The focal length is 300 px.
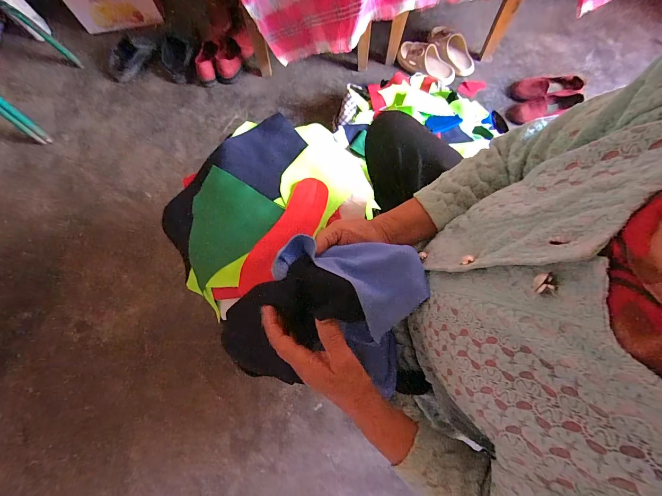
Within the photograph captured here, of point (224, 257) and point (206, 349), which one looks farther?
point (206, 349)

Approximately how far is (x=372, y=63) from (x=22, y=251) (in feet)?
4.311

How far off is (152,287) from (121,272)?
0.371ft

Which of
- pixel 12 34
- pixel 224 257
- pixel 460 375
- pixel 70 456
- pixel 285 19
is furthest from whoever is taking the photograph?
pixel 12 34

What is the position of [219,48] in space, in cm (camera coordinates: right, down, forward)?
(-37.2, -67.0, 104.6)

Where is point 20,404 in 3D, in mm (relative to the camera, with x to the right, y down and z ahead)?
(-792, 401, 785)

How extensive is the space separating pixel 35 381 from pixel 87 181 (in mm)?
600

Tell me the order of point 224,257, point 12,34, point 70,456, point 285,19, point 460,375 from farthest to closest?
point 12,34
point 285,19
point 70,456
point 224,257
point 460,375

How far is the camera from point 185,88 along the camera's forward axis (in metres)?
1.103

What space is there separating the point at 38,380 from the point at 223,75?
106.6 cm

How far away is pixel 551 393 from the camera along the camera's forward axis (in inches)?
7.46

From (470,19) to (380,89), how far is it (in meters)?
0.529

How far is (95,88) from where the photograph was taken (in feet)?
3.659

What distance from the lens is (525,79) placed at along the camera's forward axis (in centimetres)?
108.1

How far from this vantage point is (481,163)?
1.240 ft

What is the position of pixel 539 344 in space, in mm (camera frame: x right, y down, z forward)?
(136, 63, 194)

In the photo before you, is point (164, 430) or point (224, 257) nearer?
point (224, 257)

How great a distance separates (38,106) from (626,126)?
4.959 ft

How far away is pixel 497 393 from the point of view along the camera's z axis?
220 mm

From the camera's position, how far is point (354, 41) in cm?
86.6

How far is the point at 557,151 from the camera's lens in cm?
30.2

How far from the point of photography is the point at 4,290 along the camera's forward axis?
0.917 meters
